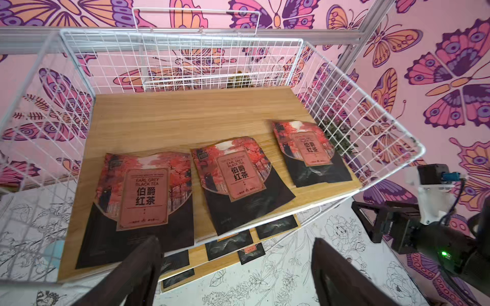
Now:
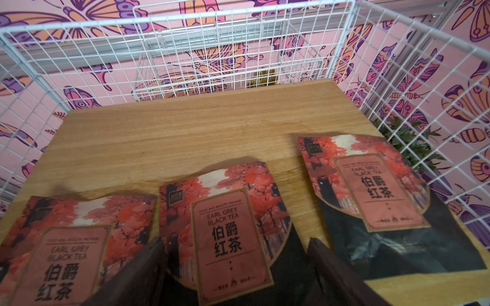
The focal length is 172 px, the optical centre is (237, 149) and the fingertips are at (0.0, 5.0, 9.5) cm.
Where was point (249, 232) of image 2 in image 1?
[251, 169]
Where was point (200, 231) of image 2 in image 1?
[224, 170]
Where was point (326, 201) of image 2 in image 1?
[287, 154]
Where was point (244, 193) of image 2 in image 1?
[245, 152]
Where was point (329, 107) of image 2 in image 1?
[287, 105]
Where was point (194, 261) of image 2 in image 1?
[224, 183]
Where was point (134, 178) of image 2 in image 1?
[170, 144]
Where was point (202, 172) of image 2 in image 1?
[216, 142]
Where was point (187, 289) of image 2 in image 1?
[223, 195]
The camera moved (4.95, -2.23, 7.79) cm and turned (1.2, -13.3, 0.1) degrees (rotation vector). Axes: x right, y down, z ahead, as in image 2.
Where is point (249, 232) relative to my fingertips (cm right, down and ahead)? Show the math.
Same point in image 1: (251, 169)
Lens distortion: small
Without the rotation = (251, 169) rotated by (-1.2, 13.3, -0.1) degrees = (293, 174)
Disparity in y = 174 − 232 = -58 px
Pixels from centre = 174 − 149 = 25 px
Depth = (focal length × move down − pixels from centre × move ahead) / disparity = (172 × (-2.23) − 25 × 7.79) / (-58) = (-383.56 − 194.75) / (-58) = -578.31 / (-58) = 10.0 cm
Right of the camera ≈ 0.7 cm
Down from the camera ≈ 4.5 cm
Offset = (right, down, depth) − fingertips = (0.7, 4.5, 10.0) − (0.0, 5.0, 9.5) = (0.7, -0.5, 0.5) cm
Between the fingers? maybe
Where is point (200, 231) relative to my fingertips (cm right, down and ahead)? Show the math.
Same point in image 1: (224, 170)
Lens distortion: small
Without the rotation = (224, 170) rotated by (-1.2, 13.3, -0.1) degrees = (264, 174)
Disparity in x = 264 − 200 = 64 px
Pixels from centre = 264 − 237 = 27 px
Depth = (focal length × move right − pixels from centre × move ahead) / disparity = (172 × 4.95 − 27 × 7.79) / 64 = (851.4 − 210.33) / 64 = 641.07 / 64 = 10.0 cm
Right of the camera ≈ -2.1 cm
Down from the camera ≈ 4.5 cm
Offset = (right, down, depth) − fingertips = (-2.1, 4.5, 10.0) − (0.0, 5.0, 9.5) = (-2.1, -0.5, 0.5) cm
Between the fingers? maybe
